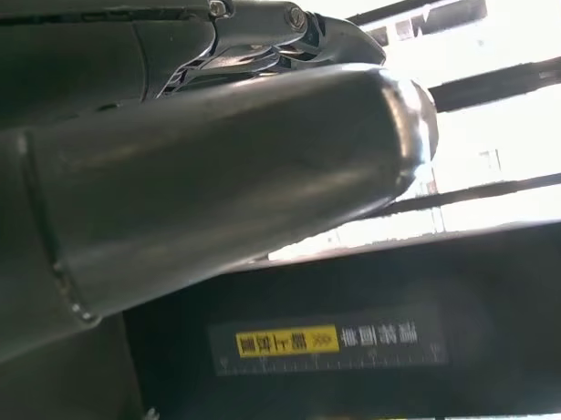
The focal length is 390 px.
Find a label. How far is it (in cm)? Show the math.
Position in the image: (375, 338)
Edge pixels: (212, 348), (442, 334)
Size in pixels = √((442 - 212)² + (348 - 334)²) = 230 px
Real size ≈ 20.6 cm
Depth = focal length × real size / size in pixels = 390 × 20.6 / 230 = 34.9 cm
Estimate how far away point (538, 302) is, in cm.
28.8
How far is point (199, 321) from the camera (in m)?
0.379
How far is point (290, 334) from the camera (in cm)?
35.0
